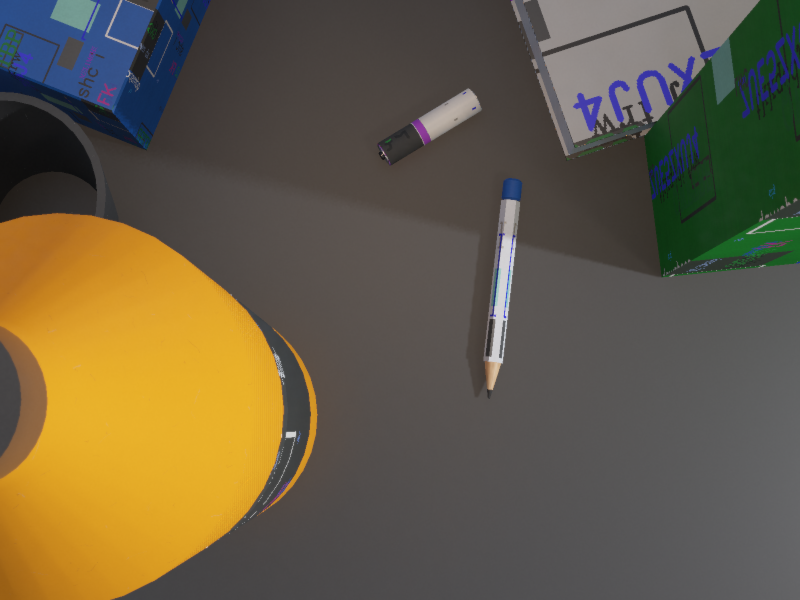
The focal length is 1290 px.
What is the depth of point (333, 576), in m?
0.514
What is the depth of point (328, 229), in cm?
52.7
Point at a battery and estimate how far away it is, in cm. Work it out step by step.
Pixel: (429, 127)
Endpoints: (380, 156), (476, 98)
Span in the image = sqrt((476 - 380)**2 + (156 - 98)**2) = 112 px
Physical span ~ 4.6 cm
Distance = focal length * physical span / span in the image = 1290 * 4.6 / 112 = 53.0 cm
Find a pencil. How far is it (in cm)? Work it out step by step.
Pixel: (501, 280)
Endpoints: (488, 398), (513, 178)
Span in the image = sqrt((513 - 488)**2 + (398 - 178)**2) = 221 px
Physical span ~ 8.9 cm
Distance = focal length * physical span / span in the image = 1290 * 8.9 / 221 = 52.0 cm
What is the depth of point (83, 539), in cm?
25.9
